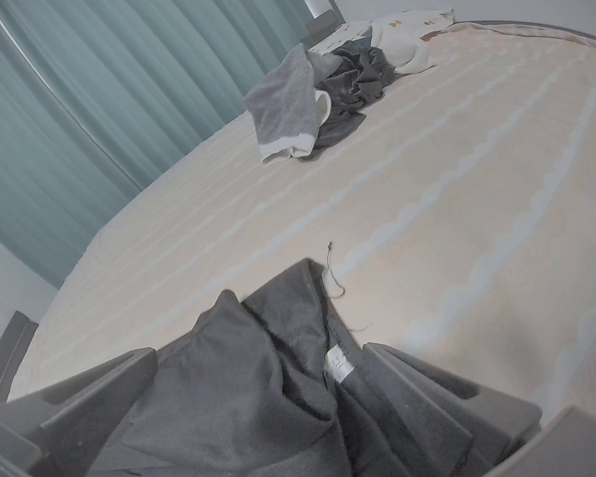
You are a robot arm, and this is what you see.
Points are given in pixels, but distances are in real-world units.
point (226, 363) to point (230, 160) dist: 49.2 centimeters
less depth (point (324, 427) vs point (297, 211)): point (324, 427)
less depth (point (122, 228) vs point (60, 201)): point (122, 228)
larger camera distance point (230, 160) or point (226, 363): point (230, 160)
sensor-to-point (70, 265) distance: 144.7 centimeters
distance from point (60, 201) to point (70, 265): 71.4 centimeters
